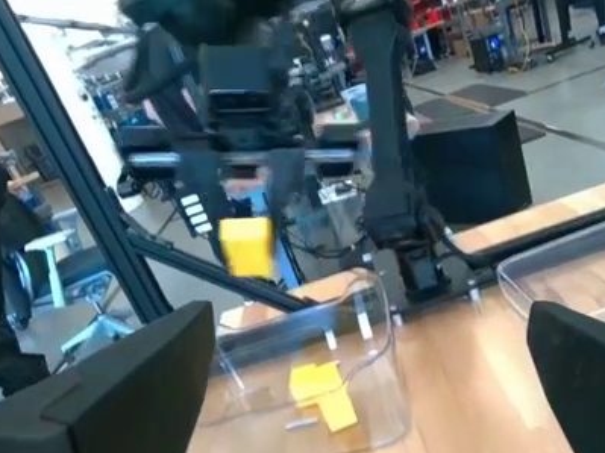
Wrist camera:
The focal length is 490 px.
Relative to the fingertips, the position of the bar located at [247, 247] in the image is higher.
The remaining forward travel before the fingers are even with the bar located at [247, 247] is 21.4 cm.
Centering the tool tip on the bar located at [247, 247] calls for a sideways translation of 6.5 cm to the left.
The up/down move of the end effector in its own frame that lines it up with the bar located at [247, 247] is 6.4 cm down.
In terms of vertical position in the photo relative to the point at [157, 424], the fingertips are further up.
